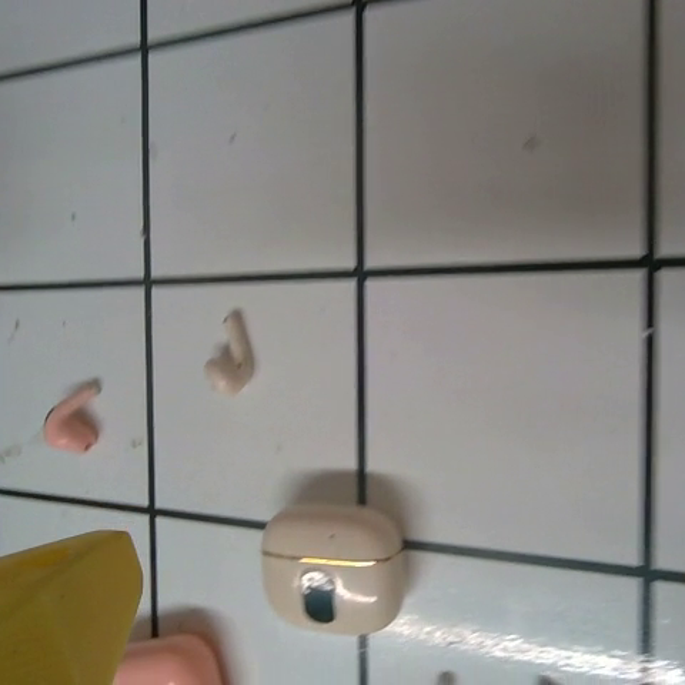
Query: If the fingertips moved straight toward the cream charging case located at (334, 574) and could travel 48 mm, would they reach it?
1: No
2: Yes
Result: 1
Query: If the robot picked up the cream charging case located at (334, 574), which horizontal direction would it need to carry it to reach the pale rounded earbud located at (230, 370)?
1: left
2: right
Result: 1
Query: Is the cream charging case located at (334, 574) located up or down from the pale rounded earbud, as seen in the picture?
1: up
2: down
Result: 2
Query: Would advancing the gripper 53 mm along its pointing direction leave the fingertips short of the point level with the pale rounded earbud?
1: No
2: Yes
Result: 2
